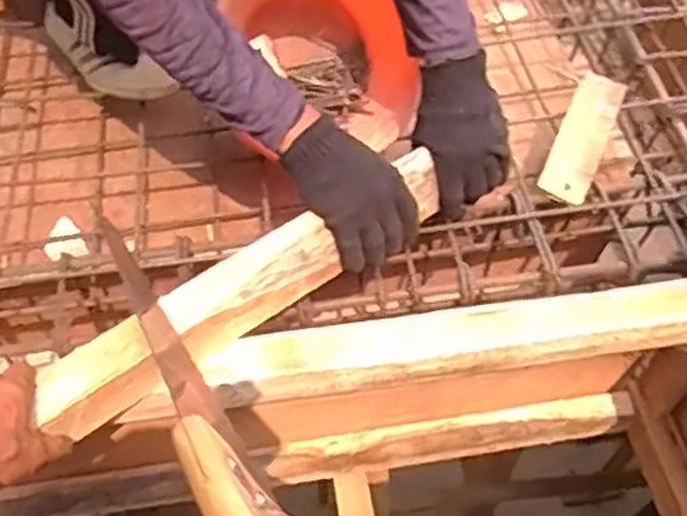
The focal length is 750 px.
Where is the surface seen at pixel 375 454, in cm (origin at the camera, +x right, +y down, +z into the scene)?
(4.0, 24.9, 95.2)

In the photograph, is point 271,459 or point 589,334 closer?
point 589,334

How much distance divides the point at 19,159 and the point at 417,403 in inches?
24.20

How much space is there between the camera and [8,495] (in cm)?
88.1

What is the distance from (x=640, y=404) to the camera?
960 mm

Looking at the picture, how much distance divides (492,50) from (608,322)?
53.5 cm

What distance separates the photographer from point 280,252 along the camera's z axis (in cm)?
71.1

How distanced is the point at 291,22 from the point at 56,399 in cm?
62.8

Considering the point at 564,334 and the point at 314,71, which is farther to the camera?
the point at 314,71

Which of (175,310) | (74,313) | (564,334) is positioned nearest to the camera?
(175,310)

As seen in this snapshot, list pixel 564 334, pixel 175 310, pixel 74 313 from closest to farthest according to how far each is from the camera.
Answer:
pixel 175 310 < pixel 564 334 < pixel 74 313

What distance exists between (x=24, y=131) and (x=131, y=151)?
14.7 centimetres

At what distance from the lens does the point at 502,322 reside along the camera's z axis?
0.744m

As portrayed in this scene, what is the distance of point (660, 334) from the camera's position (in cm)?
75.6

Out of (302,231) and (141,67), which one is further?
(141,67)

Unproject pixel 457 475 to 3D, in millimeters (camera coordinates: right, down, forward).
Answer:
(361, 688, 2374)

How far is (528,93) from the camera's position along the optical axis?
1059 millimetres

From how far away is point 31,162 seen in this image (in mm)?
1005

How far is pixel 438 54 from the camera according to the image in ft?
2.488

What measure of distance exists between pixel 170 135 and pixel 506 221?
461 millimetres

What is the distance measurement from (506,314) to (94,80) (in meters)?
0.628

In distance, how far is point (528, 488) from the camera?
7.823 ft

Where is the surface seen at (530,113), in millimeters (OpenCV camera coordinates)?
(256, -197, 1029)
